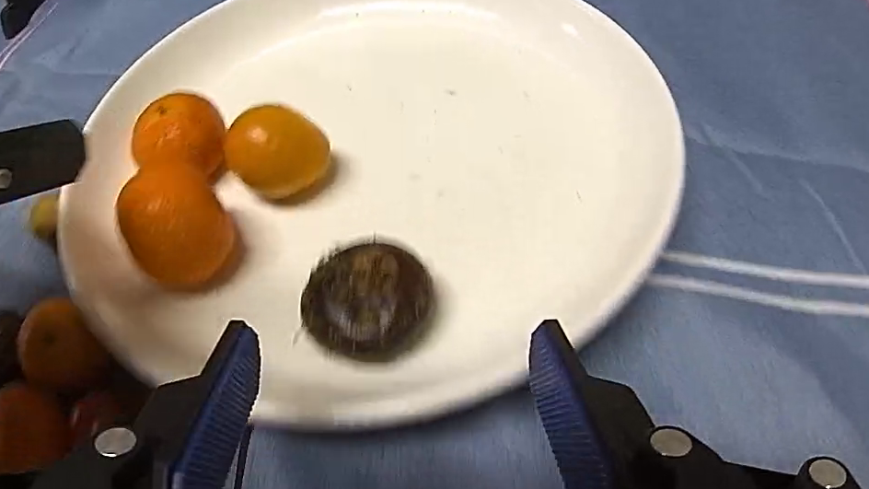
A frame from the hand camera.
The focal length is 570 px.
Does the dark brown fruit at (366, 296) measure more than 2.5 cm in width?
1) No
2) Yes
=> 2
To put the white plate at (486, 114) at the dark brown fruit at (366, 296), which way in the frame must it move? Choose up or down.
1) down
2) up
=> 1
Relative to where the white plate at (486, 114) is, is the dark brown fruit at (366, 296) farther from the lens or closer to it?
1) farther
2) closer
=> 2
